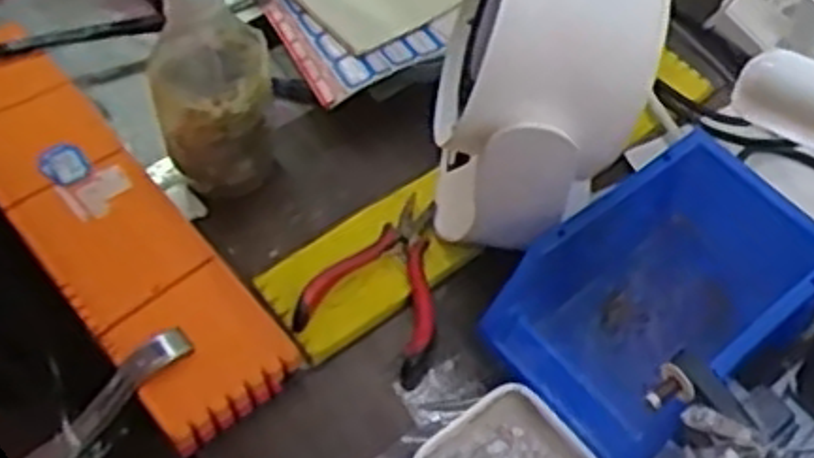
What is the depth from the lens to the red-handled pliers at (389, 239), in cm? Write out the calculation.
Opposite edges: (411, 197), (411, 388)
Actual span across the view ≈ 11.9 cm
Span in the image = 388 - 197 = 191 px
Focal length ≈ 1050 px
Depth = focal length × actual span / span in the image = 1050 × 11.9 / 191 = 65.4 cm
